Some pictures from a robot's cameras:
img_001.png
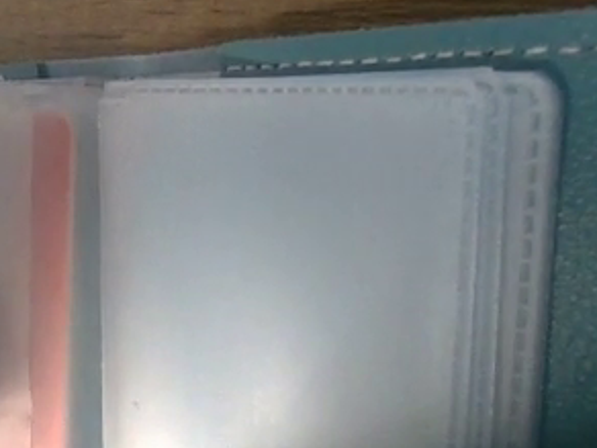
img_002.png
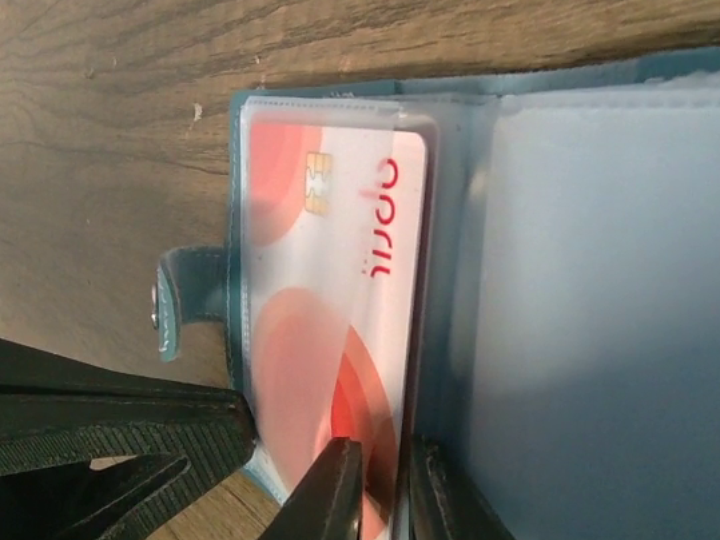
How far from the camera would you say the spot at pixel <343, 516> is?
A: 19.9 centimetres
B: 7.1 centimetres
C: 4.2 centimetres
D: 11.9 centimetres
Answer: B
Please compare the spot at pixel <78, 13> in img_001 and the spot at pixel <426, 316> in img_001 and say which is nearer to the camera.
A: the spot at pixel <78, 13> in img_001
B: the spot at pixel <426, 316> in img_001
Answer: B
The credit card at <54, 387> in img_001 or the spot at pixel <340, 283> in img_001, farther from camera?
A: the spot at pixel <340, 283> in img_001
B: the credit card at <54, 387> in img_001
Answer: B
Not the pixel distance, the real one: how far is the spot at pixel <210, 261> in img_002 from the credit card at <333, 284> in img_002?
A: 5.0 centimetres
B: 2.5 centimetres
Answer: A
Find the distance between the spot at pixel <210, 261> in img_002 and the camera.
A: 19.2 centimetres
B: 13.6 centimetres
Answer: B
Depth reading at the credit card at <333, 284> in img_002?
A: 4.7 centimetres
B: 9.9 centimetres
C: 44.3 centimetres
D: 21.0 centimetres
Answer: B
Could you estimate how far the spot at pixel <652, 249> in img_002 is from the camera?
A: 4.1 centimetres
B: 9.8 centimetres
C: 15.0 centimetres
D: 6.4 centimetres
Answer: D
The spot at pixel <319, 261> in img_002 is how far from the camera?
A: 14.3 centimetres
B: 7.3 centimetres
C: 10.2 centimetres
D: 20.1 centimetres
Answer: C
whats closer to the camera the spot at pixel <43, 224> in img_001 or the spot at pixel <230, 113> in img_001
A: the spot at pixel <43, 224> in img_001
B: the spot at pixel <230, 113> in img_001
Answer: B
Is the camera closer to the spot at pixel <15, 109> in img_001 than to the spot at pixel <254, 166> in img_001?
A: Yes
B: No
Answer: B
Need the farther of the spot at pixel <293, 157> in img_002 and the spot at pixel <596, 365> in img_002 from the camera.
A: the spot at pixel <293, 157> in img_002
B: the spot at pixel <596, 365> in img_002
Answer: A
